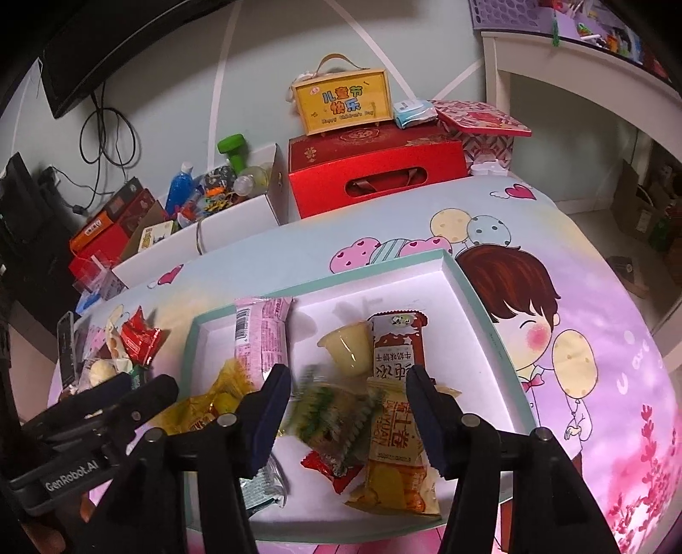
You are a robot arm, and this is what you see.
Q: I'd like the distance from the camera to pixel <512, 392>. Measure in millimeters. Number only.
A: 163
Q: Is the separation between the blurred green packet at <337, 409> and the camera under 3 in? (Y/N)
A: N
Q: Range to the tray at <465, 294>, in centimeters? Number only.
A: 23.0
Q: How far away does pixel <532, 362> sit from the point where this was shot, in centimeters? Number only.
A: 18.1
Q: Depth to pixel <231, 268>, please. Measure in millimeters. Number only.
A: 355
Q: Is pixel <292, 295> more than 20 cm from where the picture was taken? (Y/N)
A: Y
